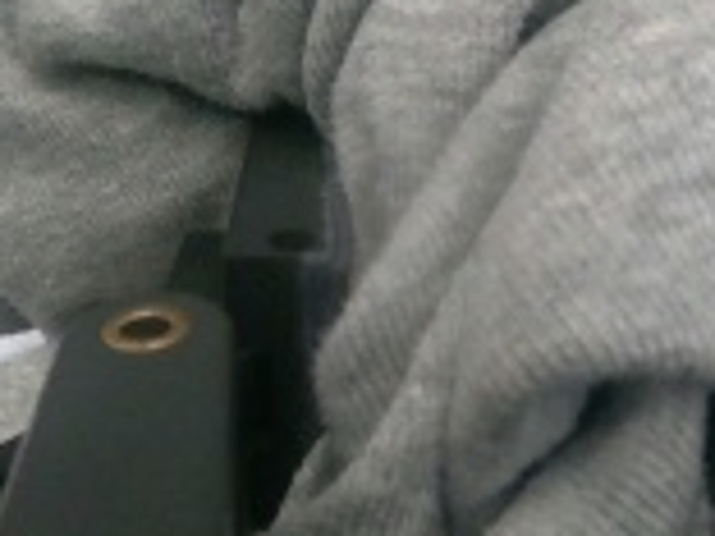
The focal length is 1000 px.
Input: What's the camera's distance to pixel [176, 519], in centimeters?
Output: 6.2 centimeters.
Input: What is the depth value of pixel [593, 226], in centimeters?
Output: 6.5 centimeters.
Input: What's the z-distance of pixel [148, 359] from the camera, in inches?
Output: 3.0 inches.
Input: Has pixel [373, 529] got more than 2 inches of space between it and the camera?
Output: Yes.
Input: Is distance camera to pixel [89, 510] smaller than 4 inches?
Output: Yes.
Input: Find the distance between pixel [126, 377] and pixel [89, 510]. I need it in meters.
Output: 0.013 meters.
